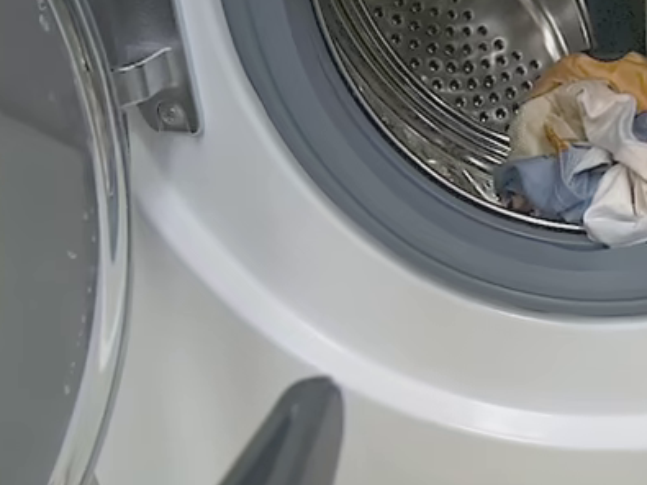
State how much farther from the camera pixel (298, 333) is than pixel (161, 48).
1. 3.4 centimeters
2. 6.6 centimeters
2
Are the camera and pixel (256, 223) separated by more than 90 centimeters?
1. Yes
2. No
2
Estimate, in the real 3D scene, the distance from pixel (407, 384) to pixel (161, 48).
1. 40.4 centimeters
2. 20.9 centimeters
2
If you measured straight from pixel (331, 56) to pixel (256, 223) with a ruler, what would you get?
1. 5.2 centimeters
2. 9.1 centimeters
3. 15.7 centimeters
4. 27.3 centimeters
2
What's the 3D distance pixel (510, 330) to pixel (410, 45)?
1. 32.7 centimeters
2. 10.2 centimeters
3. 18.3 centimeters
1
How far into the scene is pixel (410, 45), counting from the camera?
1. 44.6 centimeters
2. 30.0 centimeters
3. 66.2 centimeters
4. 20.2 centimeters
3
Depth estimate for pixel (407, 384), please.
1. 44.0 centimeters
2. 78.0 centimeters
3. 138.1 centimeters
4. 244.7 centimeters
1
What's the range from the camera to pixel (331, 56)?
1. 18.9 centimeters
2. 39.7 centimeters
2
